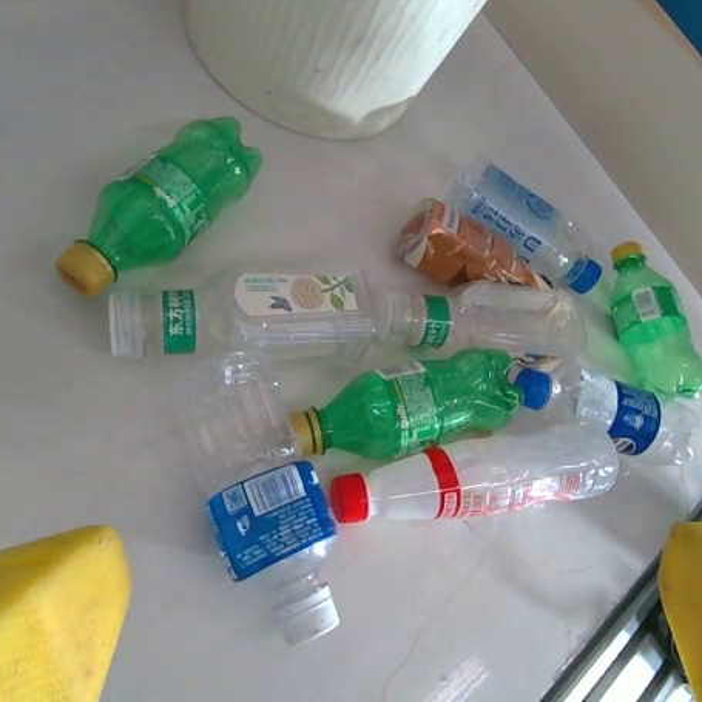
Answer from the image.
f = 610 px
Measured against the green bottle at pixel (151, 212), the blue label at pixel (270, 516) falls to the right in the image.
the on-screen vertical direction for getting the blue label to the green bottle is up
